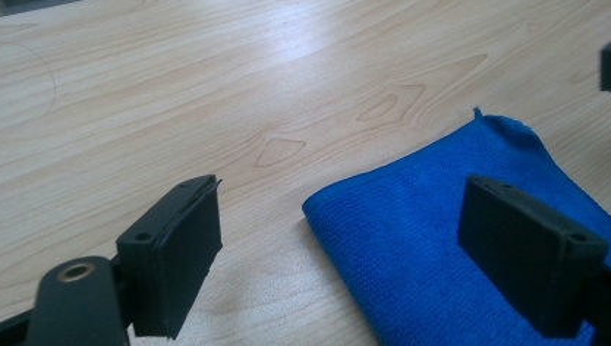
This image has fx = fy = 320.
range to pixel (x=493, y=191) (meters) = 0.08
pixel (x=280, y=116) depth from viewpoint (meters) = 0.19
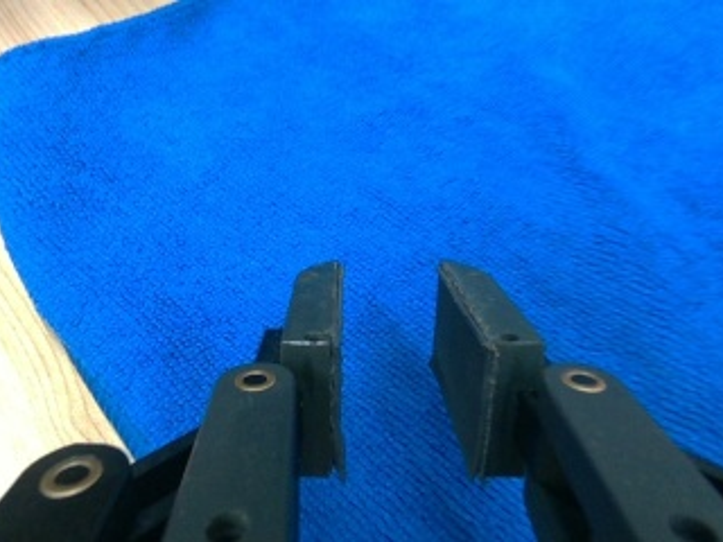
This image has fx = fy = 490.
range to pixel (x=484, y=495) (meters) = 0.10
pixel (x=258, y=55) depth from viewpoint (meters) = 0.19
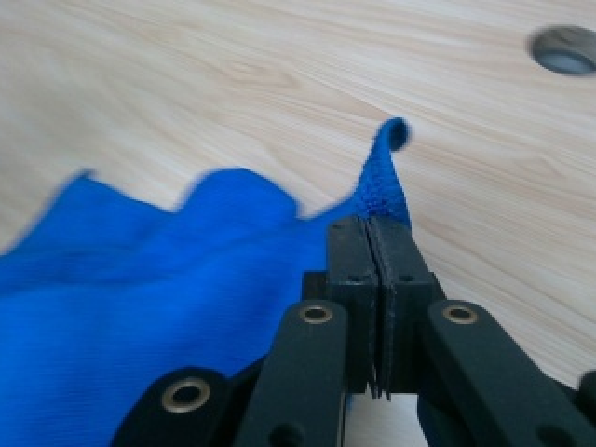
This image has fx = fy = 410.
range to pixel (x=429, y=181) (meters) = 0.20
pixel (x=429, y=114) depth from viewpoint (meters) = 0.22
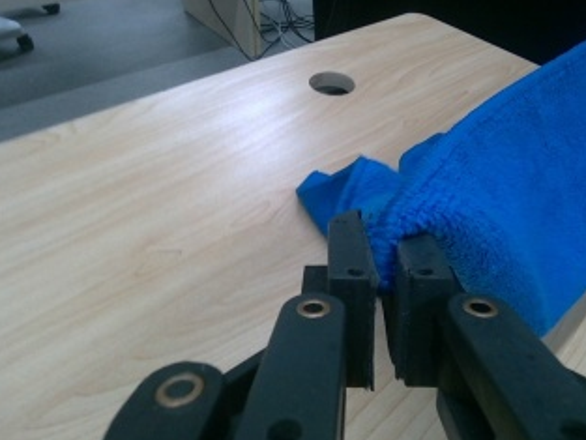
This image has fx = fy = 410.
range to pixel (x=470, y=148) (meters) = 0.14
pixel (x=291, y=21) depth from viewpoint (meters) = 1.88
